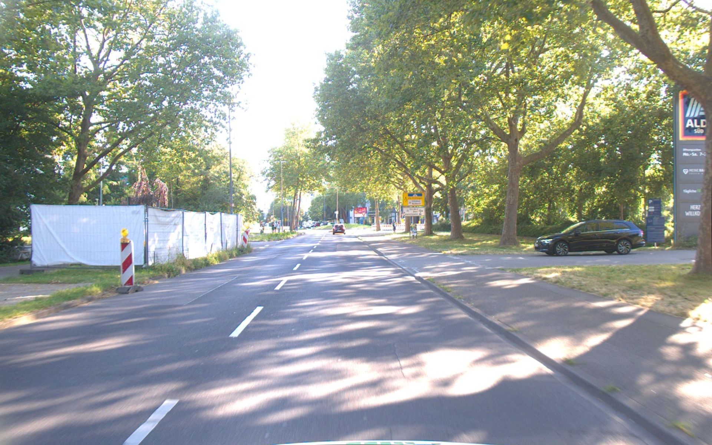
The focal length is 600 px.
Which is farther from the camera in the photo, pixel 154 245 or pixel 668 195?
pixel 668 195

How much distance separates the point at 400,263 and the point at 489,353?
1823 cm

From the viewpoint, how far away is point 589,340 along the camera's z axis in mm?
8240

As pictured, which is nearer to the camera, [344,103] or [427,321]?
[427,321]

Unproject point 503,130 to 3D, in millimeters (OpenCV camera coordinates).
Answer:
(9520, -5643, 40265)

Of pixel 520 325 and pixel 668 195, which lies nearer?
pixel 520 325

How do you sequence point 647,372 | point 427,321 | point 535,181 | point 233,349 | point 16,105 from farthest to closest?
1. point 535,181
2. point 16,105
3. point 427,321
4. point 233,349
5. point 647,372

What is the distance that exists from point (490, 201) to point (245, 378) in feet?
196

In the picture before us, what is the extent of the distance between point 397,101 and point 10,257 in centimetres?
1941

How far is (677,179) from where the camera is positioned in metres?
29.8

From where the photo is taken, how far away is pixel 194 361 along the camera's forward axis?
24.8ft

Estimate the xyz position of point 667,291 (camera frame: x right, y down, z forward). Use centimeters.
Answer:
(655, 148, 1284)

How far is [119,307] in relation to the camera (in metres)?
12.9

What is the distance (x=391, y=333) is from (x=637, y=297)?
5.86 metres

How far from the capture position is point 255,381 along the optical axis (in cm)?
651

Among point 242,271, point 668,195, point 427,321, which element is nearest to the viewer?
point 427,321

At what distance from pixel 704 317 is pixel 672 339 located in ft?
5.54

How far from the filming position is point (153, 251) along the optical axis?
18.8m

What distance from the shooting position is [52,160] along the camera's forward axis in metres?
32.0

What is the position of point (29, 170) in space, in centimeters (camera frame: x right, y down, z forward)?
(-1625, -227, 2931)

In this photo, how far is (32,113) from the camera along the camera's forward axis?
3019 cm

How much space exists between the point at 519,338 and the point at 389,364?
2.32 meters

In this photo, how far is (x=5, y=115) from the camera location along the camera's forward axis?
28.3 meters
